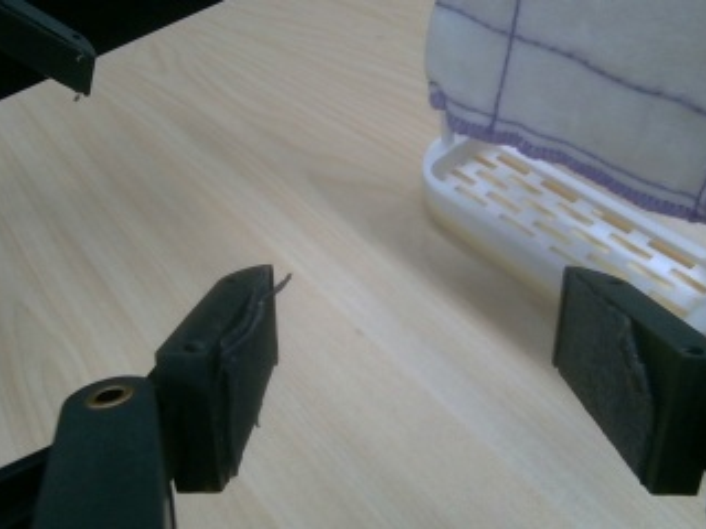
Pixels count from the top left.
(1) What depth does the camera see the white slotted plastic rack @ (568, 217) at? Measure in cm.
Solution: 24.4 centimetres
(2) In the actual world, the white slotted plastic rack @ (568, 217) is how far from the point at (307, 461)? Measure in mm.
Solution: 174 millimetres
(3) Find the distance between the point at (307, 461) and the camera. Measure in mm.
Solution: 199 millimetres
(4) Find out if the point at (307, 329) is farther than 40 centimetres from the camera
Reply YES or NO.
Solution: NO
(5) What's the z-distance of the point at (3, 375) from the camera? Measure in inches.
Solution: 9.7 inches
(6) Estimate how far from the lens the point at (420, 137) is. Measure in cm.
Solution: 31.8 centimetres
